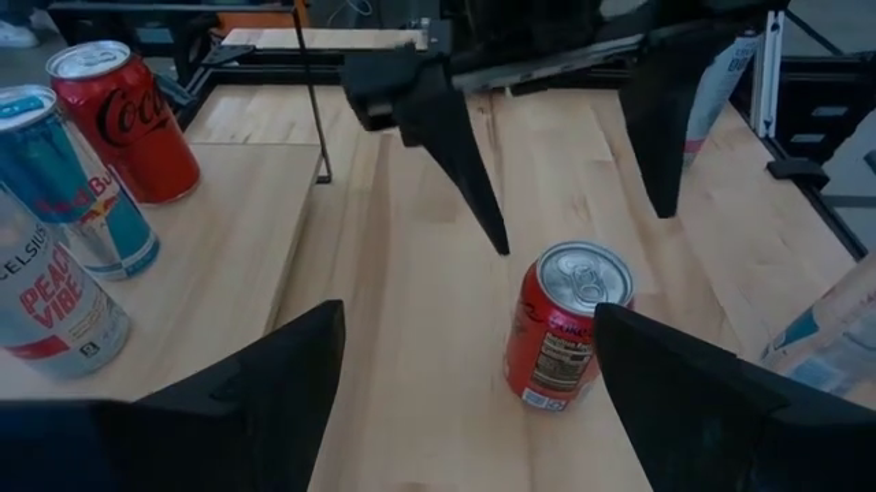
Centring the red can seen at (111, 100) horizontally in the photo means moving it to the right.
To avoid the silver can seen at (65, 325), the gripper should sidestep right.
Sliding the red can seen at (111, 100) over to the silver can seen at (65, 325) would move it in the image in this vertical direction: down.
